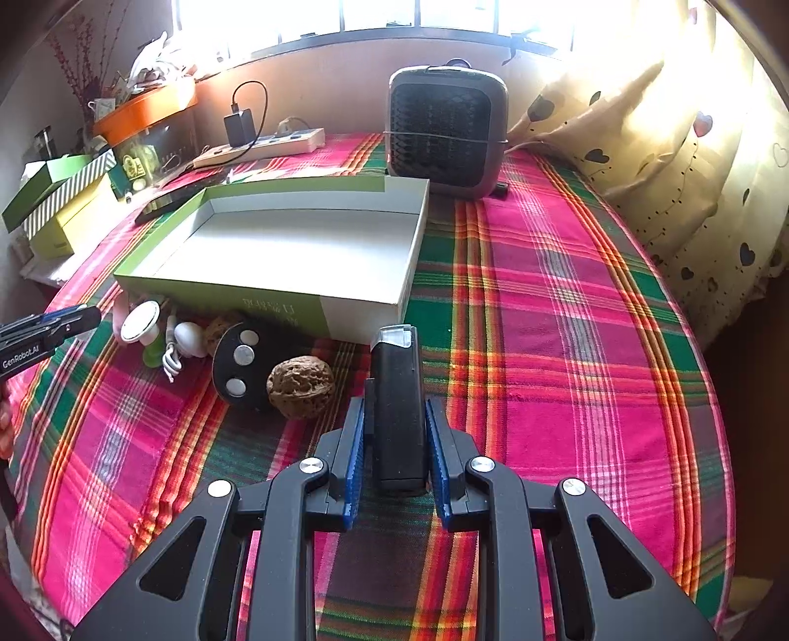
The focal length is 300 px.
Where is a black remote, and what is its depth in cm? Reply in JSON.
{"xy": [237, 365], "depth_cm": 13.3}
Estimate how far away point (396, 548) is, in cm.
10.1
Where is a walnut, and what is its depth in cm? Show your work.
Pixel: (301, 380)
Opposite edges: (294, 358), (309, 419)
Span in the image = √((309 − 294)² + (419 − 358)²) = 63 px
Physical span ≈ 2.8 cm
Depth = focal length × physical span / span in the image = 300 × 2.8 / 63 = 13.3 cm
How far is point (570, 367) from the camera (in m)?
0.153
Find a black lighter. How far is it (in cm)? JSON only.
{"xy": [396, 395], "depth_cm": 10.7}
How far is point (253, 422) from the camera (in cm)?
13.7
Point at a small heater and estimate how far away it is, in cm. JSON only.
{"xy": [447, 128], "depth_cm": 22.4}
